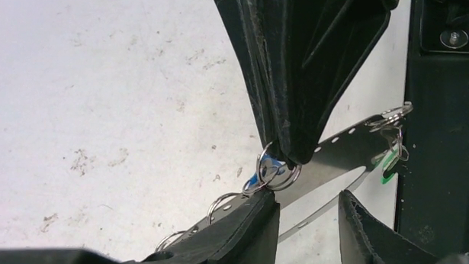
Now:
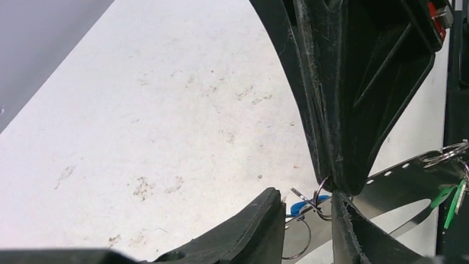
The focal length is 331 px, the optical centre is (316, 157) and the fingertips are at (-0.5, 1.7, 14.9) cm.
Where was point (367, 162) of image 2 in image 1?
[317, 128]
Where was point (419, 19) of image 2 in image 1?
out of view
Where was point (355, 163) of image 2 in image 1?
[303, 129]
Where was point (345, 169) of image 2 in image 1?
[293, 136]
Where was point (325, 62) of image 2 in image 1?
[269, 14]
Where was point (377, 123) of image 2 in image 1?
[328, 85]
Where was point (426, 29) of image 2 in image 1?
out of view
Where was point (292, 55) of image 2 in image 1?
[232, 5]
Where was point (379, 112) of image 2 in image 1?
[330, 74]
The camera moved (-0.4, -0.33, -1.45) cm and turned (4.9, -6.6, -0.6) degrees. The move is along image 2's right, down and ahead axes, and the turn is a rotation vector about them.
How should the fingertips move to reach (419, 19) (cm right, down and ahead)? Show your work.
Match in image 1: out of view, so can't triangulate
Estimated depth ~ 14.5 cm
Right of the camera = (x - centre x) * depth / focal length = (419 - 316) * 14.5 / 331 = 4.5 cm
Down from the camera = (y - centre y) * depth / focal length = (19 - 157) * 14.5 / 331 = -6.0 cm
Offset = (right, down, depth) - fingertips = (4.5, -6.0, 14.5) - (-0.5, 1.7, 14.9) = (5.0, -7.7, -0.4) cm
Between the fingers? no
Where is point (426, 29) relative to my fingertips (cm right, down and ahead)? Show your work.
Match in image 1: out of view, so can't triangulate
Estimated depth ~ 14.9 cm
Right of the camera = (x - centre x) * depth / focal length = (426 - 316) * 14.9 / 331 = 5.0 cm
Down from the camera = (y - centre y) * depth / focal length = (29 - 157) * 14.9 / 331 = -5.8 cm
Offset = (right, down, depth) - fingertips = (5.0, -5.8, 14.9) - (-0.5, 1.7, 14.9) = (5.5, -7.5, 0.0) cm
Between the fingers? no
